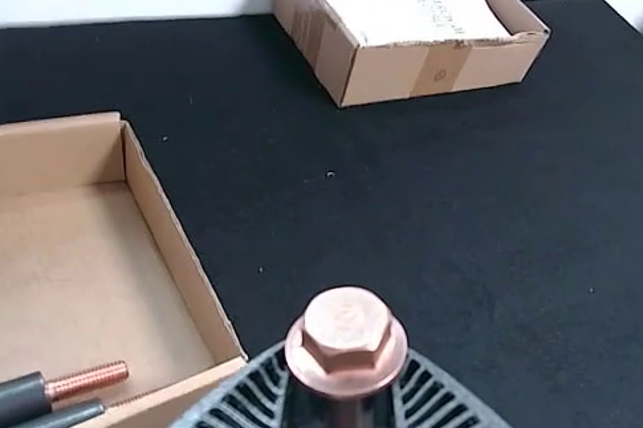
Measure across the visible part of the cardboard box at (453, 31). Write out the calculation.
Actual size ≈ 21.4 cm
Opposite edges: (283, 28), (549, 33)
Apparent size = √((549 - 283)² + (33 - 28)²) = 266 px
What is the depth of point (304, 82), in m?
0.443
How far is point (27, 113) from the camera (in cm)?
35.2
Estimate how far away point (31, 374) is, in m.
0.249
